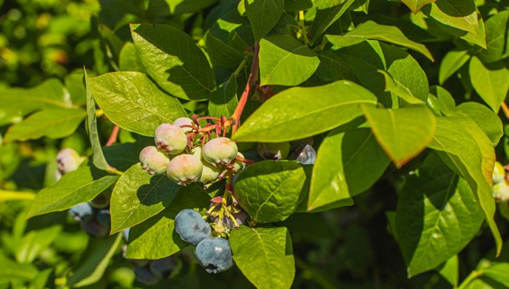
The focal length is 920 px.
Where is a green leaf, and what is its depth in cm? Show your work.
Position in the image: (305, 112)
Edges: (232, 137), (371, 93)
Apparent size = sqrt((371 - 232)^2 + (137 - 93)^2) = 146 px
Real size: about 5.0 cm
Depth = focal length * real size / apparent size = 920 * 5.0 / 146 = 31.5 cm
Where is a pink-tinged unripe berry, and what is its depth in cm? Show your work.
Position in the image: (219, 151)
Edges: (201, 154), (238, 148)
Apparent size = sqrt((238 - 201)^2 + (154 - 148)^2) = 37 px
Real size: about 1.4 cm
Depth = focal length * real size / apparent size = 920 * 1.4 / 37 = 34.8 cm
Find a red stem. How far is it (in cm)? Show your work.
Position in the image: (247, 89)
Edges: (232, 133), (259, 44)
Apparent size = sqrt((259 - 232)^2 + (133 - 44)^2) = 93 px
Real size: about 3.9 cm
Depth = focal length * real size / apparent size = 920 * 3.9 / 93 = 38.6 cm
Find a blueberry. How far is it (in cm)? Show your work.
Position in the image: (214, 254)
Edges: (199, 243), (230, 267)
Apparent size = sqrt((230 - 199)^2 + (267 - 243)^2) = 39 px
Real size: about 1.5 cm
Depth = focal length * real size / apparent size = 920 * 1.5 / 39 = 35.4 cm
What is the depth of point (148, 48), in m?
0.396
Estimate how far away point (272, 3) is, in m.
0.372
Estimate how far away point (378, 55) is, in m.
0.371
